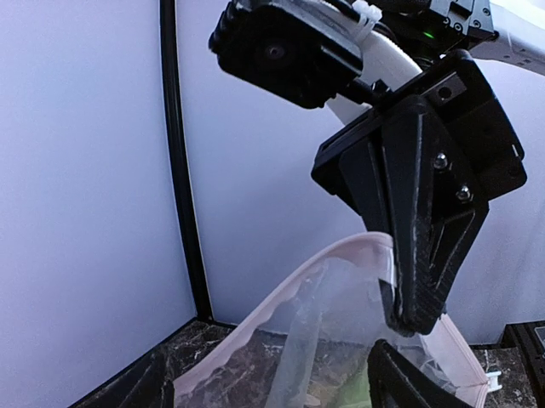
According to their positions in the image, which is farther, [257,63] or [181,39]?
[181,39]

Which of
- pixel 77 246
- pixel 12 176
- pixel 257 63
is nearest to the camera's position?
pixel 257 63

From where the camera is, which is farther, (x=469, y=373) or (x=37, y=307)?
(x=37, y=307)

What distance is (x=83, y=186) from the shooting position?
18.11 inches

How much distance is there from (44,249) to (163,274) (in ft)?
0.94

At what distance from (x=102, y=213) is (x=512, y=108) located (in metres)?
0.78

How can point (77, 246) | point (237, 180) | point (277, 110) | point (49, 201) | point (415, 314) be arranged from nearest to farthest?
point (415, 314), point (49, 201), point (77, 246), point (277, 110), point (237, 180)

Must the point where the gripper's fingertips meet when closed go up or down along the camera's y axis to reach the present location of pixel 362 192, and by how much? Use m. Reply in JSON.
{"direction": "up", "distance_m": 0.059}

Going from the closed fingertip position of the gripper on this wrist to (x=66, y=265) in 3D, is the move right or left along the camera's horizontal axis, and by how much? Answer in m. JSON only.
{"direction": "left", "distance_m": 0.347}

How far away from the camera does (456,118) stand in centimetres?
10.4

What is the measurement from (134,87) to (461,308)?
2.702 ft

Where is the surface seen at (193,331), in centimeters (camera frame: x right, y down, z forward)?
(-16.4, 28.8, 61.3)

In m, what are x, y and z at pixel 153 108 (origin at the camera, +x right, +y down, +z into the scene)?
(-0.259, -0.224, 0.620)

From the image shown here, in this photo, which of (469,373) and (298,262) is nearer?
(469,373)

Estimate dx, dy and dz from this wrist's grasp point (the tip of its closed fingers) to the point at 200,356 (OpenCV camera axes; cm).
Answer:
(-13.1, 24.6, 42.4)

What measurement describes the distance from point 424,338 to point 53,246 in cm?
52.0

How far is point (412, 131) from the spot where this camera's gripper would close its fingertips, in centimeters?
9.7

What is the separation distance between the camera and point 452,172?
101 millimetres

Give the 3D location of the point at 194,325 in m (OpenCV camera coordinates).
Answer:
(-0.167, 0.284, 0.639)

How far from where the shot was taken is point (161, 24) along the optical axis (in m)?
0.62

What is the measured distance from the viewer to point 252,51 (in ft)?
0.31

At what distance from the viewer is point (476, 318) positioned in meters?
0.45

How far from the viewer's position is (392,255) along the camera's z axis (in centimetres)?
9.0

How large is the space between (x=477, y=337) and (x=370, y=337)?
1.905 ft

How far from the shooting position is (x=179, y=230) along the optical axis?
68.6 centimetres

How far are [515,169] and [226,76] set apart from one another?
1.968 feet

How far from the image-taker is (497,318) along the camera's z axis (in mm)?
427
